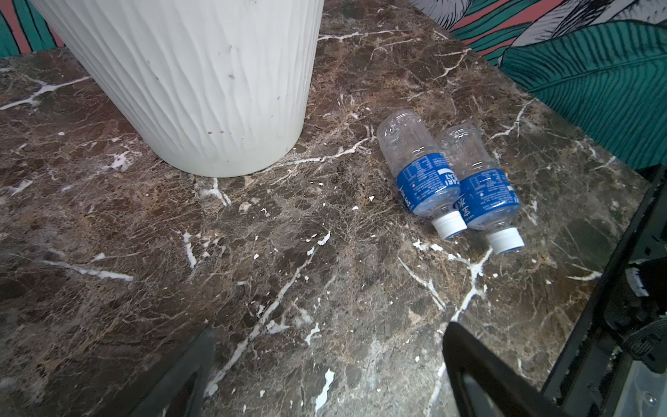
| the surface at (294, 61) z-depth (mm) | 211 |
| the surface at (604, 271) distance from lens (mm) | 317 |
| deeper object, the surface at (501, 145) vs the surface at (238, 200) | surface at (501, 145) |
